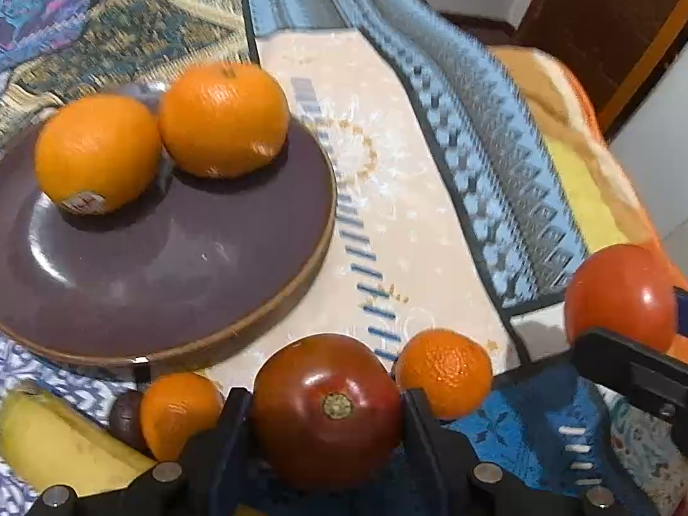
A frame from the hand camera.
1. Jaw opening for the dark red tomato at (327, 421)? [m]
0.044m
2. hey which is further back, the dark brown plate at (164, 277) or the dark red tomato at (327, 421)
the dark brown plate
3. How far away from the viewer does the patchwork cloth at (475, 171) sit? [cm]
21.2cm
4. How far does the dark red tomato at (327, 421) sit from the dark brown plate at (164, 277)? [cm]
10.1cm
